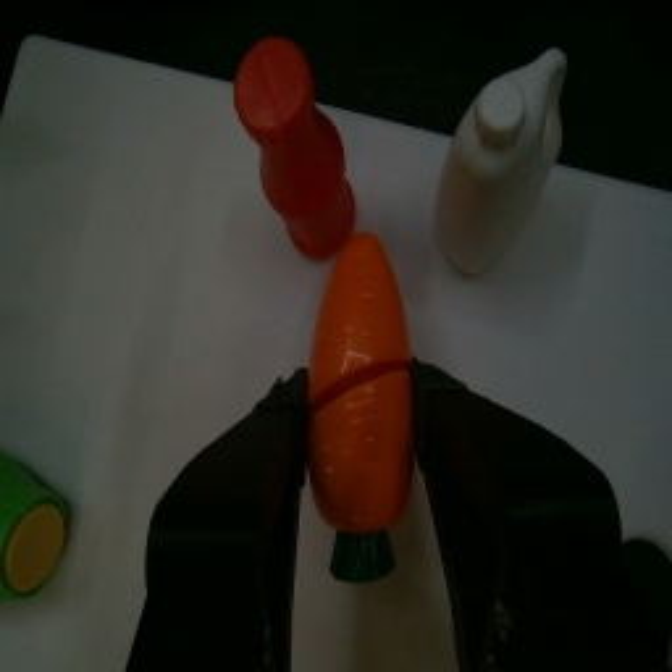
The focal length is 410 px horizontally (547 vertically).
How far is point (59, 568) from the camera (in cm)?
18.5
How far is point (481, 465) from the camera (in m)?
0.08
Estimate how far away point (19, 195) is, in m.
0.22
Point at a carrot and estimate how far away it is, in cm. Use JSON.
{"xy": [360, 463], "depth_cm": 11.1}
